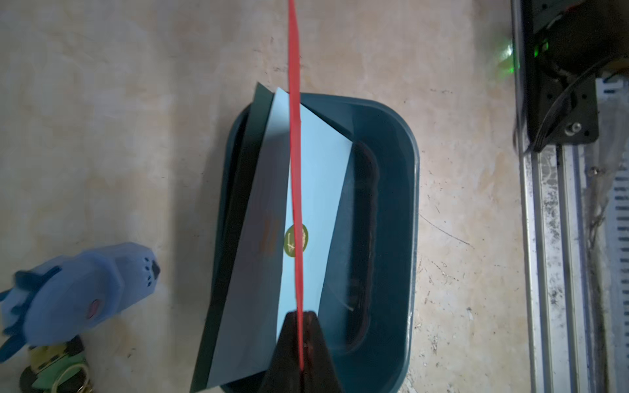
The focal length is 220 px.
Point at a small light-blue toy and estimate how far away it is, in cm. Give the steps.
Pixel: (66, 295)
Endpoints: (60, 256), (84, 330)
Size in the image = sqrt((84 - 60)^2 + (330 - 256)^2) = 78 px
Physical size ≈ 5.7 cm
Distance = focal length * physical size / size in the image = 220 * 5.7 / 78 = 16.1 cm
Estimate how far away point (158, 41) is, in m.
0.263
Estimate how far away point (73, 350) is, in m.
0.226
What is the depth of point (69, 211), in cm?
24.7
